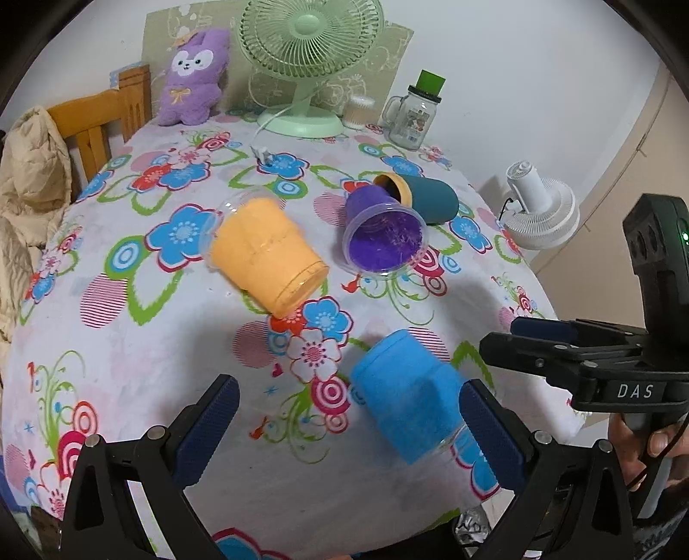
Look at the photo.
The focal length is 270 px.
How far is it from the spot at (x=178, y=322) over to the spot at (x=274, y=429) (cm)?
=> 10.9 cm.
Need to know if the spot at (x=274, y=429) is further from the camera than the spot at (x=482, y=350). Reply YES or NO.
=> YES.
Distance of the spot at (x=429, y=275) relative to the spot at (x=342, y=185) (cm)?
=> 17.0 cm.
